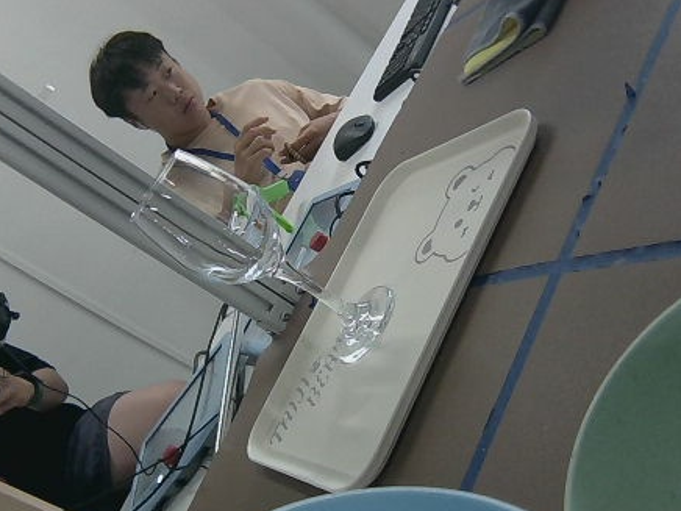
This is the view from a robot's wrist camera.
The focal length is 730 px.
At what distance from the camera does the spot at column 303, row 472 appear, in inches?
20.1 in
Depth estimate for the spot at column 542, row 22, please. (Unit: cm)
61.9 cm
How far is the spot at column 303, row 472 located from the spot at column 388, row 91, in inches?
36.7 in
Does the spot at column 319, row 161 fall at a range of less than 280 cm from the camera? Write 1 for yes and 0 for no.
1
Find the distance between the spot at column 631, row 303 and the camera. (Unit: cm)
34.5 cm
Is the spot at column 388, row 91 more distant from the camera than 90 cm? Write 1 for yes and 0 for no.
1
